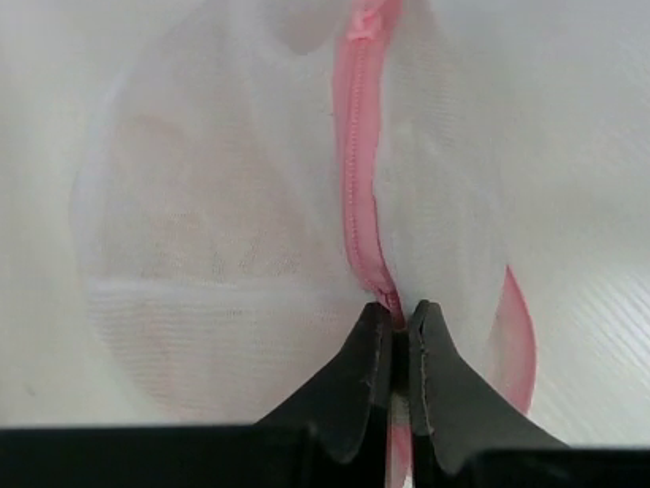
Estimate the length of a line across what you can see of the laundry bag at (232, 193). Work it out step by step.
Physical size ~ 20.8 cm
Edge pixels: (73, 201), (497, 182)
Size in pixels = sqrt((497 - 73)**2 + (201 - 182)**2) = 424 px
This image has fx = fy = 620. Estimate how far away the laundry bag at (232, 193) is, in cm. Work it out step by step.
Distance from the camera = focal length * physical size / size in pixels = 620 * 20.8 / 424 = 30.4 cm
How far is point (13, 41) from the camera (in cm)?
32.0
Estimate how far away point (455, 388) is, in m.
0.092
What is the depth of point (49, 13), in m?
0.323
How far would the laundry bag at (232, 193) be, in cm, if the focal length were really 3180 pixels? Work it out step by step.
Distance from the camera = focal length * physical size / size in pixels = 3180 * 20.8 / 424 = 156.0 cm
